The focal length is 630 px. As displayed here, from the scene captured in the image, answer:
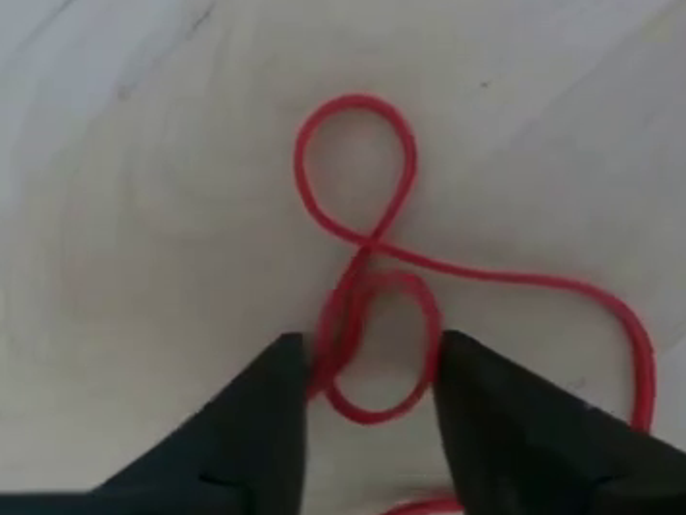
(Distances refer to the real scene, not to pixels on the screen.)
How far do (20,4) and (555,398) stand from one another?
0.095 meters

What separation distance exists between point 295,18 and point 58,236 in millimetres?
51

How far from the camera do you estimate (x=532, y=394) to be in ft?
0.259

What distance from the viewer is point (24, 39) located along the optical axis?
9.3 centimetres

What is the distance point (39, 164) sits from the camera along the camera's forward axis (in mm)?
97

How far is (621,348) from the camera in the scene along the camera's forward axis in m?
0.107

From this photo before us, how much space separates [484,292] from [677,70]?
0.045 metres

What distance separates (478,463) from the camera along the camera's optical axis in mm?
86

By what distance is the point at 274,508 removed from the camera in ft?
0.236

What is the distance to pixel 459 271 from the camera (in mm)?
103

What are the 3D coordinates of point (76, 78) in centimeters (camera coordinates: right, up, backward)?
(-4.2, 2.8, -9.4)

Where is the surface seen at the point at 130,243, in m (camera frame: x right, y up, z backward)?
(-0.035, 0.002, -0.100)

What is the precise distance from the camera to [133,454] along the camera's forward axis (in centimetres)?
10.7

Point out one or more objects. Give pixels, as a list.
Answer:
- red rubber band [546,280]

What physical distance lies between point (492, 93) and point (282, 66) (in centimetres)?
3.3
